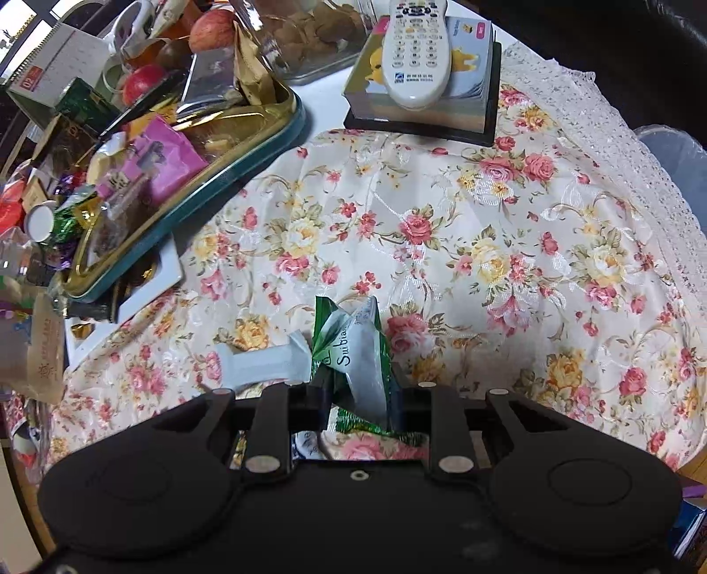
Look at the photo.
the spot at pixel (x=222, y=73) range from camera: 10.0 inches
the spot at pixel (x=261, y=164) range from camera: 10.6 inches
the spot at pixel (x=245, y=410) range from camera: 3.3 inches
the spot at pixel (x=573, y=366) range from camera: 7.1 inches
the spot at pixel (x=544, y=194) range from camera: 8.3 inches
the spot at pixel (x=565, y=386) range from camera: 7.1 inches
